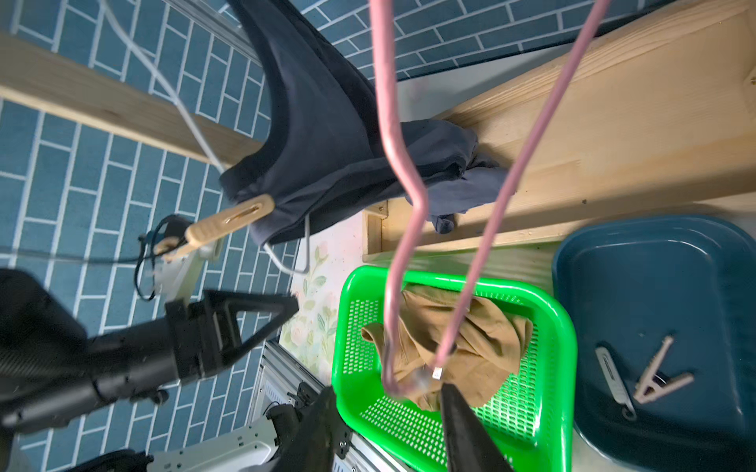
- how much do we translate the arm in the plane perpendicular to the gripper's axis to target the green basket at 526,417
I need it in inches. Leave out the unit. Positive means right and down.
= (+8.3, +11.7)
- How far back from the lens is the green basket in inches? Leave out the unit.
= 15.4
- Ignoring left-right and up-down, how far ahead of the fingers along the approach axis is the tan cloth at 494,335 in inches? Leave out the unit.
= 9.3
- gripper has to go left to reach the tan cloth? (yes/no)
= No
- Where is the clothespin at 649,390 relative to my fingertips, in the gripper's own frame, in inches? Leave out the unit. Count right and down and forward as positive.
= (+12.4, +7.7, +5.9)
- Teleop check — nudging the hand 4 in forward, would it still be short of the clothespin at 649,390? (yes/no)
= Yes
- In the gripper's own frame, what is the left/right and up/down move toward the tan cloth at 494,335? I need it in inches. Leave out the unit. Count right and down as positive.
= (+6.5, +7.9)
